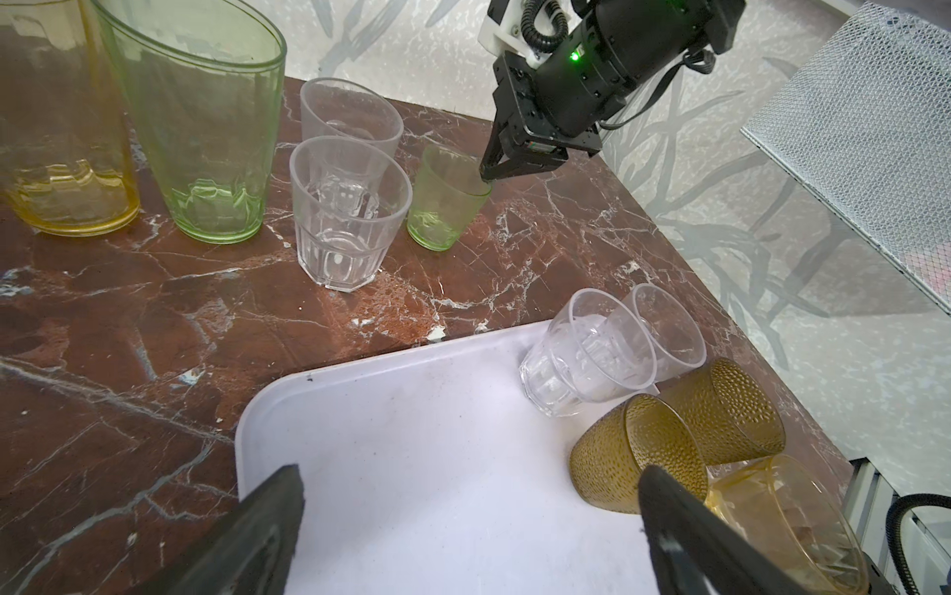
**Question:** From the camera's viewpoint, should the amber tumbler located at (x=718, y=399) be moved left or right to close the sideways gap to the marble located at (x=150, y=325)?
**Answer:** left

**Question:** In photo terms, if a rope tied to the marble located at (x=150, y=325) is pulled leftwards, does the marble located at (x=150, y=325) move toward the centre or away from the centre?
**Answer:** away from the centre

